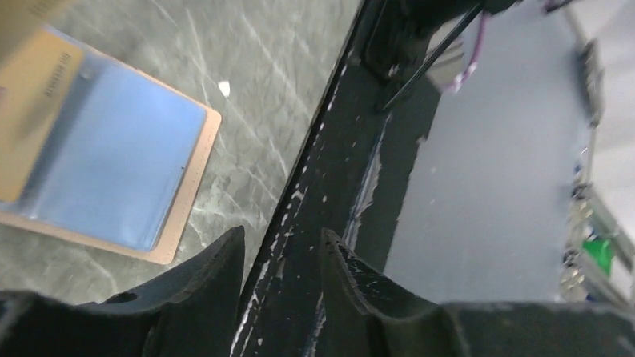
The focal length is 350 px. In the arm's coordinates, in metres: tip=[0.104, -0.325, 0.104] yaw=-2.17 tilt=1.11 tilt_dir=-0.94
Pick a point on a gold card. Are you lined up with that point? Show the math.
Gold card: at (8, 111)
Where the gripper would land if it went straight down: (208, 233)
Error right in the image ≈ -0.107 m
Error up in the image ≈ 0.057 m
Image right, in the arm's axes = (cos(yaw), sin(yaw)) = (cos(-2.17), sin(-2.17)) = (-0.564, -0.826)
Image up, in the arm's axes = (-sin(yaw), cos(yaw)) = (0.826, -0.564)
Move = error right × image right + error up × image up = -0.107 × (-0.564, -0.826) + 0.057 × (0.826, -0.564) = (0.107, 0.056) m
Target = tip + move = (0.104, -0.325) + (0.107, 0.056) = (0.211, -0.269) m
Distance to move = √(0.107² + 0.056²) = 0.121 m
Lined up (within 0.02 m)? 0.121 ≥ 0.02, so no
